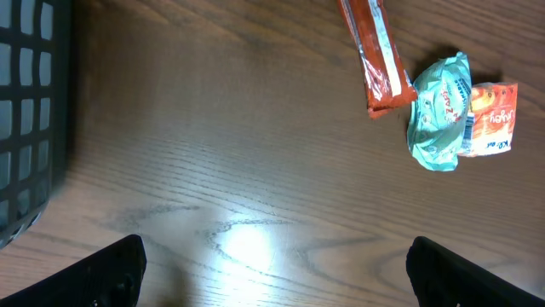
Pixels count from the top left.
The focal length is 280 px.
Checking: how far is the basket from my camera right now? Report lengths in centimetres. Leave out the unit.

20.4

How long is the orange packet at <493, 120> please? Report lengths in centimetres. Leave out the unit.

7.5

